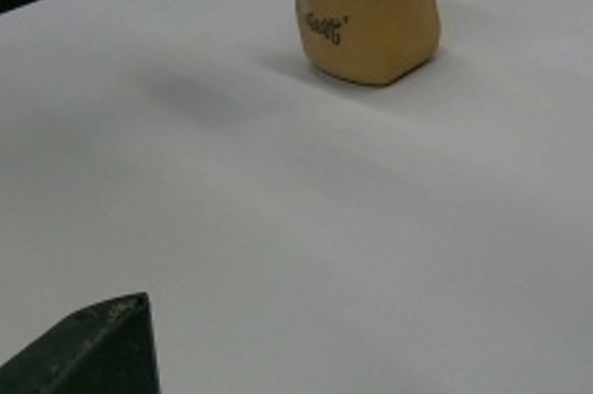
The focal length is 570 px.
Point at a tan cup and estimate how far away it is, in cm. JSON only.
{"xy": [367, 11], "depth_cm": 29.2}
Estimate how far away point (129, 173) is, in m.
0.294
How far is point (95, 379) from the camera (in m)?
0.072
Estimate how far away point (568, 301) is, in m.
0.193
